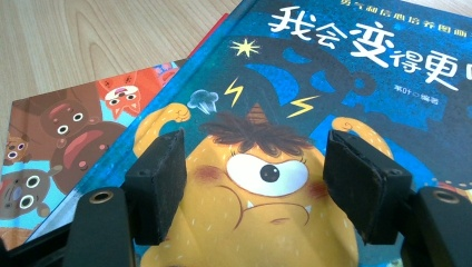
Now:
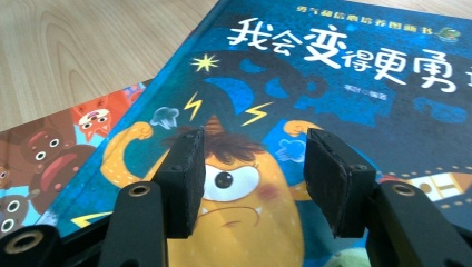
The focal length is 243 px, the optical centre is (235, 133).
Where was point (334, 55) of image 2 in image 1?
[382, 53]
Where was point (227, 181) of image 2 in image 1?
[274, 175]
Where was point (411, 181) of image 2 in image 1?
[468, 191]
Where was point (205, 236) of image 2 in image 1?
[251, 231]
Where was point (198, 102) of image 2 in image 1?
[239, 88]
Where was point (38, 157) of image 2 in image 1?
[60, 131]
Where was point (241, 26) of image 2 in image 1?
[282, 13]
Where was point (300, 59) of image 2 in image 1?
[346, 54]
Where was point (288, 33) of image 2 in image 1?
[333, 26]
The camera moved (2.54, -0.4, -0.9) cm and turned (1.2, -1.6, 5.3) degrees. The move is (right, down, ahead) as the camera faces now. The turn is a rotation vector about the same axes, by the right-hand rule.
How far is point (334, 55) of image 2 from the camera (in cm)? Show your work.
In image 1: (382, 53)
Lens distortion: small
Corrected for the turn = (382, 53) rotated by (-1.2, 1.6, -5.3) degrees = (382, 44)
Disparity in x = 382 - 334 = 48 px
Pixels from centre = 382 - 235 = 147 px
Depth = (focal length · move right - pixels from centre · move ahead) / disparity = (243 · 2.54 - 147 · (-0.9)) / 48 = (617.22 - (-132.3)) / 48 = 749.52 / 48 = 15.6 cm
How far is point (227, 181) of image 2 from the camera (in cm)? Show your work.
In image 1: (274, 175)
Lens distortion: small
Corrected for the turn = (274, 175) rotated by (-1.2, 1.6, -5.3) degrees = (285, 176)
Disparity in x = 285 - 227 = 58 px
Pixels from centre = 285 - 235 = 50 px
Depth = (focal length · move right - pixels from centre · move ahead) / disparity = (243 · 2.54 - 50 · (-0.9)) / 58 = (617.22 - (-45)) / 58 = 662.22 / 58 = 11.4 cm
